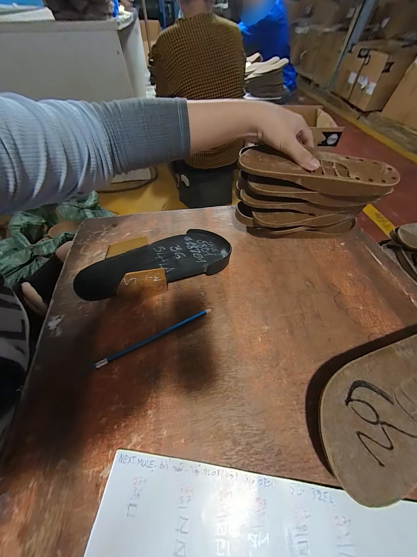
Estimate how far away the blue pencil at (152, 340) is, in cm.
26.6
